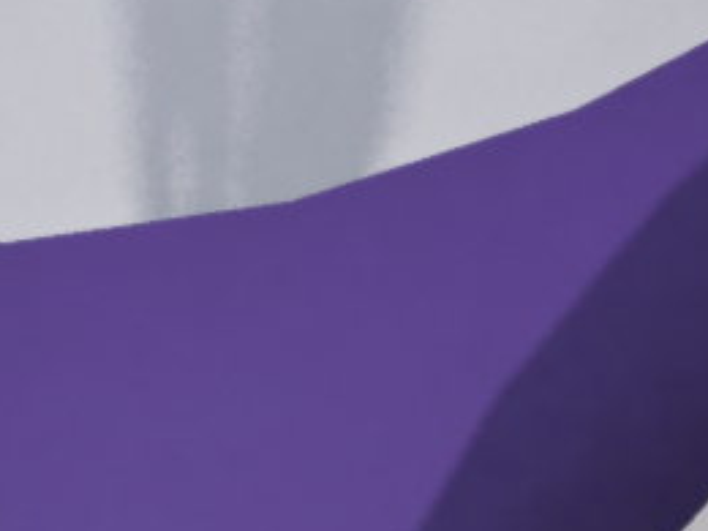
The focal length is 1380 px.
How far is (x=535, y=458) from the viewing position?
0.419 feet

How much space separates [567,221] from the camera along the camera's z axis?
12.4 centimetres

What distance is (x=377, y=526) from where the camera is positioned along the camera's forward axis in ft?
0.41

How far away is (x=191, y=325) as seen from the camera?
120 mm

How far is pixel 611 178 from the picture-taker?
12.4cm
